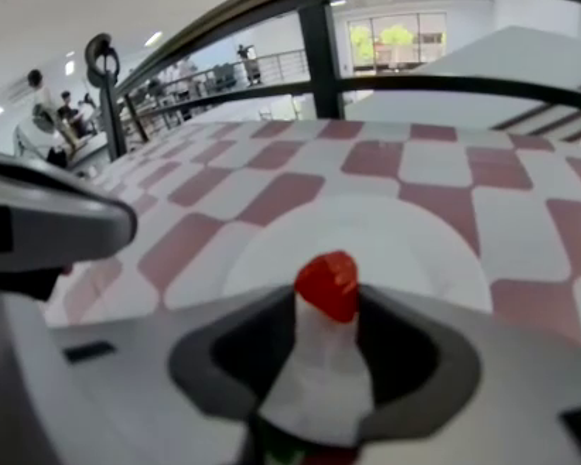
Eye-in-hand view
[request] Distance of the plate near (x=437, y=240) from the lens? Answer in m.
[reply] 0.126 m.
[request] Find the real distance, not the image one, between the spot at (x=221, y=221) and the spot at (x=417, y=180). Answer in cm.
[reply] 20.1 cm.
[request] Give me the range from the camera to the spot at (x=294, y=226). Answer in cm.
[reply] 17.0 cm.
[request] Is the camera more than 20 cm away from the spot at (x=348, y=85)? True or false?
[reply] True.
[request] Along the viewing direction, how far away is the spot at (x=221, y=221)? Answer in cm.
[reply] 21.5 cm.
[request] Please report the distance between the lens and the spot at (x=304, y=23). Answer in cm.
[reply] 27.8 cm.
